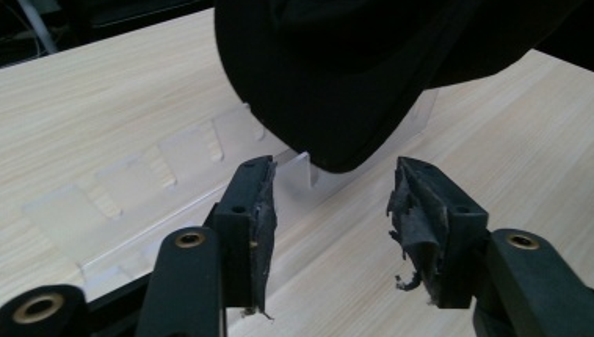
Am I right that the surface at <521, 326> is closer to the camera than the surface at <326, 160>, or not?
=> yes
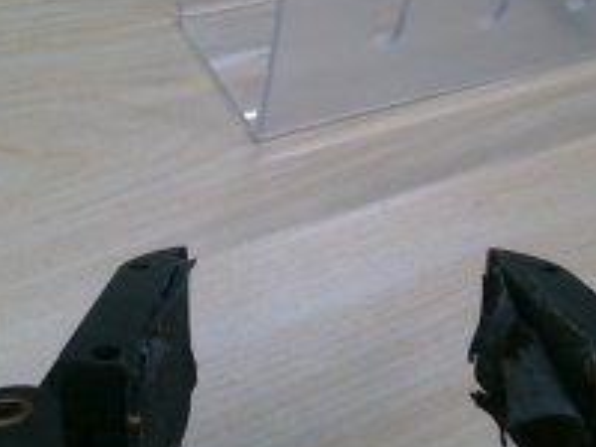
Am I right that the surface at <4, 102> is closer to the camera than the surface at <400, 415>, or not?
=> no
